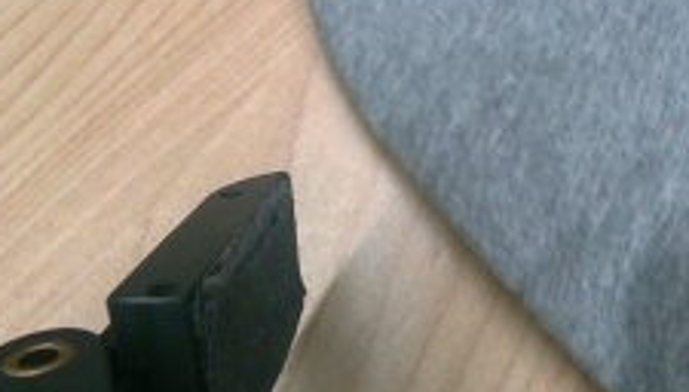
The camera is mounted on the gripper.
Input: Give me the range from the camera to the point at (408,4). Give it in metres. Digits only.
Output: 0.137
Input: Need depth of the point at (316,384) from the camera. Give it in metres. Digits only.
Output: 0.108
Input: Give me the direct distance from the point at (546,65) to the point at (408,4). Give it in metres. Digits only.
Output: 0.031
Input: For the point at (108,375) and the point at (555,264), whose distance to the camera is larger?
Output: point at (555,264)
